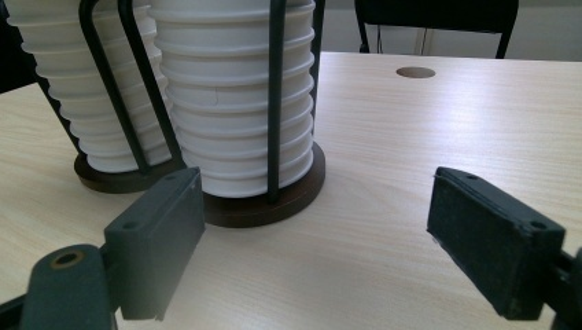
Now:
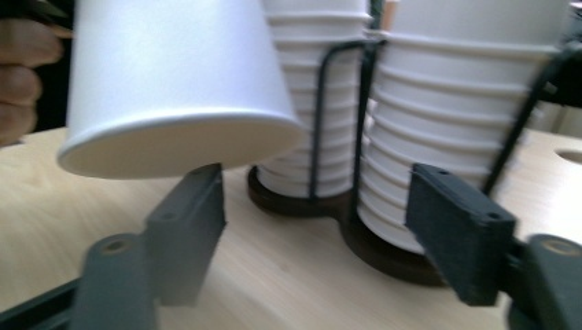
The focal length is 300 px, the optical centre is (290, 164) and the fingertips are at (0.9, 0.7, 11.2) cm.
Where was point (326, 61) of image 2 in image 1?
[86, 16]
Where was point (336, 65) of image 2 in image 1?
[98, 19]
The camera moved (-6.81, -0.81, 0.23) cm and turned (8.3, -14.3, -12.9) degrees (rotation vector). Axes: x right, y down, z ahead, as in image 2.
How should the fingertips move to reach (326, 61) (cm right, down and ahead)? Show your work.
In image 1: (86, 16)
Lens distortion: small
With the camera's turn undone = (86, 16) rotated by (-8.3, 14.3, 12.9) degrees = (215, 52)
Disparity in x = 215 - 326 = -111 px
Pixels from centre = 215 - 290 = -75 px
Depth = (focal length * move right - pixels from centre * move ahead) / disparity = (300 * (-6.81) - (-75) * 0.23) / (-111) = (-2043 - (-17.25)) / (-111) = -2025.75 / (-111) = 18.2 cm
Right of the camera = (x - centre x) * depth / focal length = (326 - 290) * 18.2 / 300 = 2.2 cm
Down from the camera = (y - centre y) * depth / focal length = (61 - 164) * 18.2 / 300 = -6.2 cm
Offset = (right, down, depth) - fingertips = (2.2, -6.2, 18.2) - (0.9, 0.7, 11.2) = (1.3, -6.9, 7.0) cm
If I closed now, would that point be between the fingertips? no
